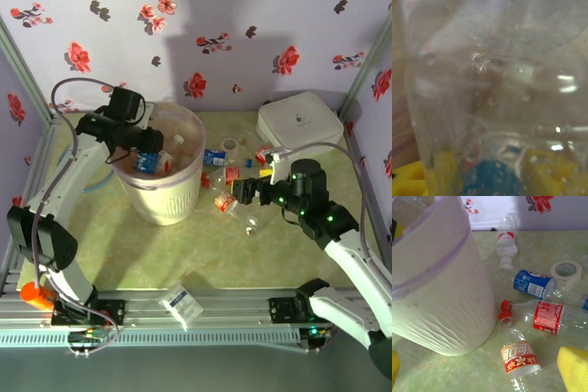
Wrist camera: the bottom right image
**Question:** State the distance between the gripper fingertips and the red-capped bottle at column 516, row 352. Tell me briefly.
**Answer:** About 21.4 cm straight-line.

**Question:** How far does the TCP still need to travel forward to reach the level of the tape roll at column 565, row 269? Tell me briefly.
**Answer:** About 29.9 cm, forward only.

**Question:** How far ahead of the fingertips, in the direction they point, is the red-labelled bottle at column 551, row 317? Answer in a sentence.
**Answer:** It's 18.3 cm.

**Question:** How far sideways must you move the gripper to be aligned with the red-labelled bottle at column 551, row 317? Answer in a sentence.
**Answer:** It's 14.2 cm to the right.

